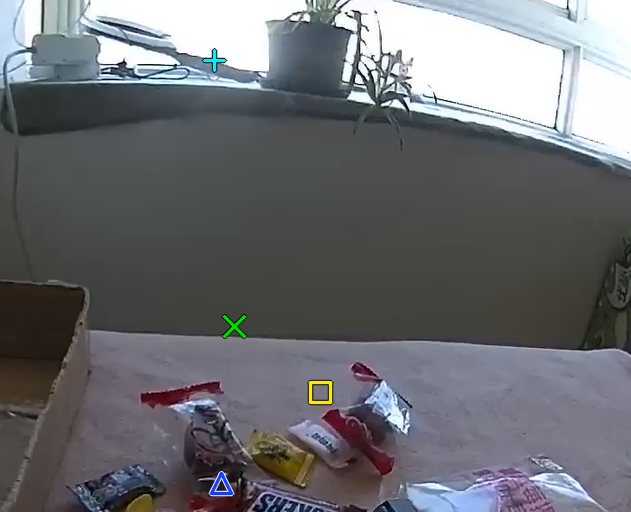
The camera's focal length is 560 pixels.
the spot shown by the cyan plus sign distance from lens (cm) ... 115.7
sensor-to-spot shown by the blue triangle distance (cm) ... 28.1
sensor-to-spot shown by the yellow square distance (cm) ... 41.0
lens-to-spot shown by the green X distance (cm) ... 90.0
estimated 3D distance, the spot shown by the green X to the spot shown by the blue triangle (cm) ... 62.4
